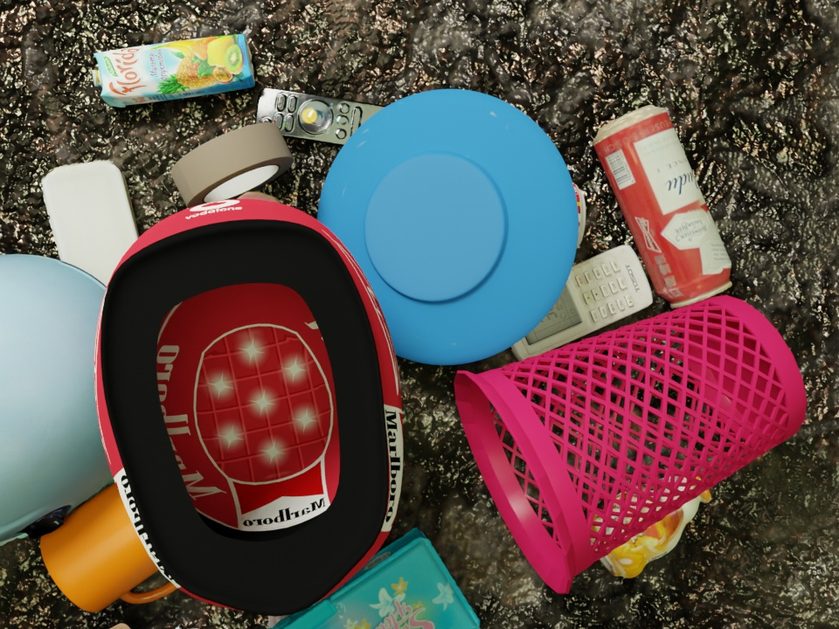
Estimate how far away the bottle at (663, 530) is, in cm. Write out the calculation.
Edge pixels: (605, 568), (711, 499)
True span parallel to the image plane ≈ 10.9 cm
Apparent span = √((711 − 605)² + (568 − 499)²) = 126 px
Focal length ≈ 800 px
Depth = focal length × true span ÷ apparent span = 800 × 10.9 ÷ 126 = 69.2 cm
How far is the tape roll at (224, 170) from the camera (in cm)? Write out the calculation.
Edge pixels: (177, 188), (285, 141)
True span parallel to the image plane ≈ 9.5 cm
Apparent span = √((285 − 177)² + (188 − 141)²) = 118 px
Depth = focal length × true span ÷ apparent span = 800 × 9.5 ÷ 118 = 64.4 cm
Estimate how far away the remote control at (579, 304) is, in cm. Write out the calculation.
Edge pixels: (511, 348), (649, 285)
True span parallel to the image plane ≈ 13.4 cm
Apparent span = √((649 − 511)² + (348 − 285)²) = 152 px
Depth = focal length × true span ÷ apparent span = 800 × 13.4 ÷ 152 = 70.5 cm
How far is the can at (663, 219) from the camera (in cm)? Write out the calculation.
Edge pixels: (624, 115), (703, 300)
True span parallel to the image plane ≈ 17.5 cm
Apparent span = √((703 − 624)² + (300 − 115)²) = 201 px
Depth = focal length × true span ÷ apparent span = 800 × 17.5 ÷ 201 = 69.7 cm
